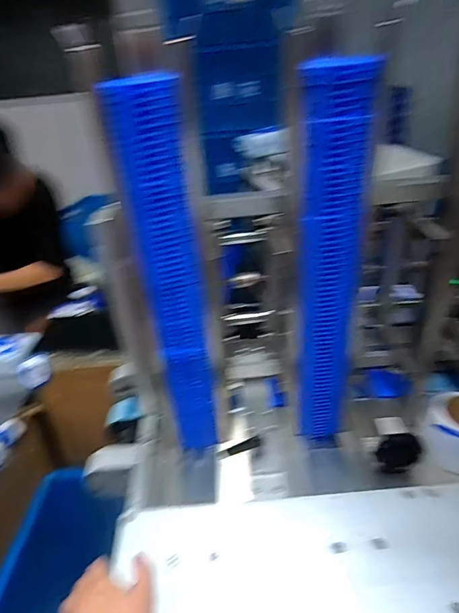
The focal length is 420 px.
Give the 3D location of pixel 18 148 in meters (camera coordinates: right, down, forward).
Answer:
(-0.650, -0.486, 1.280)

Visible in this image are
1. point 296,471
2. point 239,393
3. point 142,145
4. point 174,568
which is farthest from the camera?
point 239,393

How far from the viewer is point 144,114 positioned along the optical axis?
42.2cm

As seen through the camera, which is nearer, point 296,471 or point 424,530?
point 424,530

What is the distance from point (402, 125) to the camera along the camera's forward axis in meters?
1.748

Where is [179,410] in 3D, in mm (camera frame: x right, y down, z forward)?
(-79, 164, 657)

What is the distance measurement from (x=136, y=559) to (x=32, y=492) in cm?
74.1

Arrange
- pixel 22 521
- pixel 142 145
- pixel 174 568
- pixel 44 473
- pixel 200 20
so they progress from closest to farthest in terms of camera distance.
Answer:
pixel 142 145 < pixel 174 568 < pixel 22 521 < pixel 44 473 < pixel 200 20

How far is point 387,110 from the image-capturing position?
1.681 meters

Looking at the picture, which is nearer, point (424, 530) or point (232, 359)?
point (424, 530)

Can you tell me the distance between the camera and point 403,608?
48.5 centimetres

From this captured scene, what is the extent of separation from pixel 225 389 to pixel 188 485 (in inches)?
6.71

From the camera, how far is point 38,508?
109.0 cm

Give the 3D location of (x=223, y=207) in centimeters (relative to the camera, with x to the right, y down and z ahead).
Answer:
(-0.8, -14.5, 61.2)

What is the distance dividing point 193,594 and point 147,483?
0.194 meters

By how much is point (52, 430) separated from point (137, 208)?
3.052 ft

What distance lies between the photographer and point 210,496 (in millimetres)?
658

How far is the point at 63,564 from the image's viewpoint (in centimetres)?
111.6

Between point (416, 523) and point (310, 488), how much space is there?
0.159 meters

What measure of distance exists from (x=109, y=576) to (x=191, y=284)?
352 millimetres

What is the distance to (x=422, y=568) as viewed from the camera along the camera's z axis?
50.7cm

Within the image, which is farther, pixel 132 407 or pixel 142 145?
pixel 132 407

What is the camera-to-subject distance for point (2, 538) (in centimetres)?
96.4
